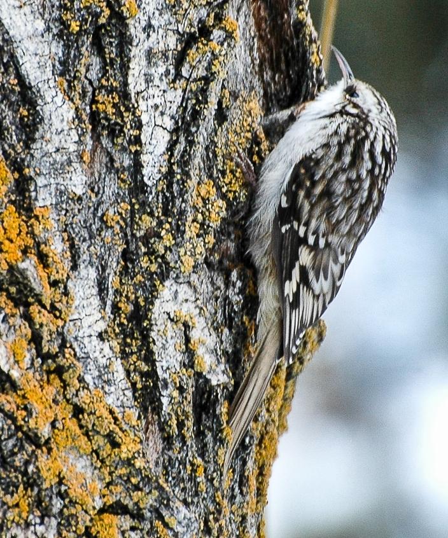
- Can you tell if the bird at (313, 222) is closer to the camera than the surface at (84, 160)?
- No
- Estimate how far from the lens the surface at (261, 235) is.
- Approx. 28.4 cm
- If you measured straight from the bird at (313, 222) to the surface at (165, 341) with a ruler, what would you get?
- Approx. 7.7 cm
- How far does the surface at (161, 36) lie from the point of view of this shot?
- Approx. 25.0 cm
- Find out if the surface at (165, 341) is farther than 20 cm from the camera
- Yes
